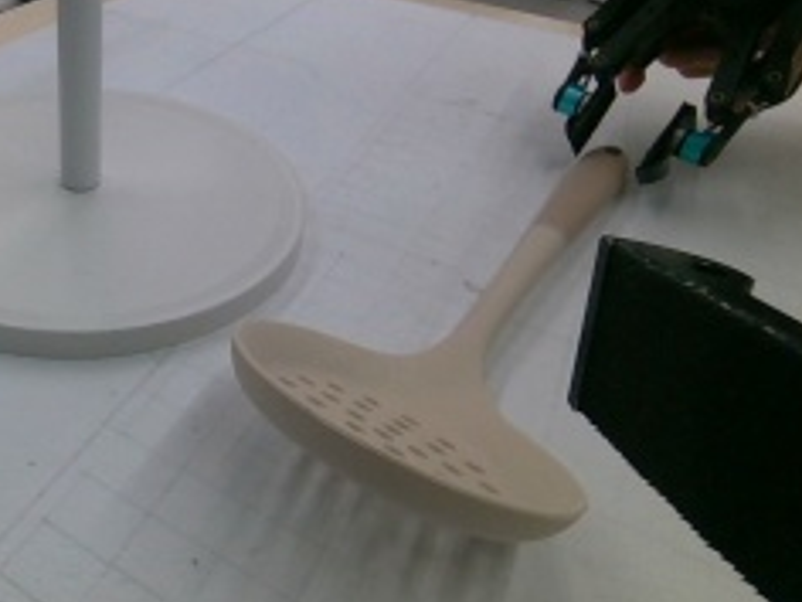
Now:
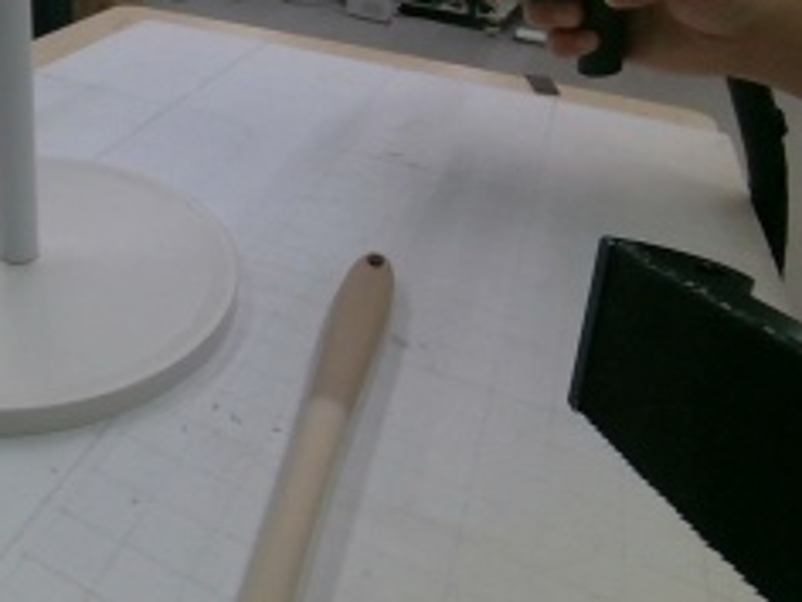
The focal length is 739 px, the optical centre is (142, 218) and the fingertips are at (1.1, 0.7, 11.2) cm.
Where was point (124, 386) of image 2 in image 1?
[185, 315]
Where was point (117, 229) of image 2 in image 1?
[180, 162]
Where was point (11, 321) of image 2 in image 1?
[72, 246]
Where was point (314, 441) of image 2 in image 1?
[381, 382]
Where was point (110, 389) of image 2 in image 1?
[170, 318]
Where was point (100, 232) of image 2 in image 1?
[162, 165]
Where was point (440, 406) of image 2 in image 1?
[516, 355]
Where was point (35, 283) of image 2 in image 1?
[96, 211]
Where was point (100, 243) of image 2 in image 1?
[162, 174]
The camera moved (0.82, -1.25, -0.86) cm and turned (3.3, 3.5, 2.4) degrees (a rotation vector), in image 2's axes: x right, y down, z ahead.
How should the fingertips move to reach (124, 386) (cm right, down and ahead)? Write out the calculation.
Match in image 1: (185, 315)
Lens distortion: small
Corrected for the turn = (185, 315) rotated by (-3.3, -3.5, -2.4) degrees = (145, 357)
Shift in y = 357 - 386 = -29 px
Pixels from centre = 357 - 218 = 139 px
Depth = (focal length * move down - pixels from centre * move ahead) / shift = (739 * (-1.25) - 139 * (-0.86)) / (-29) = (-923.75 - (-119.54)) / (-29) = -804.21 / (-29) = 27.7 cm
Right of the camera = (x - centre x) * depth / focal length = (124 - 142) * 27.7 / 739 = -0.7 cm
Down from the camera = (y - centre y) * depth / focal length = (386 - 218) * 27.7 / 739 = 6.3 cm
From the fingertips = (right, down, depth) - fingertips = (-0.7, 6.3, 27.7) - (1.1, 0.7, 11.2) = (-1.8, 5.6, 16.5) cm
Between the fingers? no
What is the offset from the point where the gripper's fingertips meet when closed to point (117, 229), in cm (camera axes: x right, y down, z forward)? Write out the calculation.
Match in image 1: (180, 162)
Lens distortion: small
Corrected for the turn = (180, 162) rotated by (-3.3, -3.5, -2.4) degrees = (133, 204)
Shift in y = 204 - 229 = -25 px
Pixels from centre = 204 - 218 = -14 px
Depth = (focal length * move down - pixels from centre * move ahead) / shift = (739 * (-1.25) - (-14) * (-0.86)) / (-25) = (-923.75 - 12.04) / (-25) = -935.79 / (-25) = 37.4 cm
Right of the camera = (x - centre x) * depth / focal length = (117 - 142) * 37.4 / 739 = -1.3 cm
Down from the camera = (y - centre y) * depth / focal length = (229 - 218) * 37.4 / 739 = 0.6 cm
From the fingertips = (right, down, depth) - fingertips = (-1.3, 0.6, 37.4) - (1.1, 0.7, 11.2) = (-2.4, -0.1, 26.2) cm
Between the fingers? no
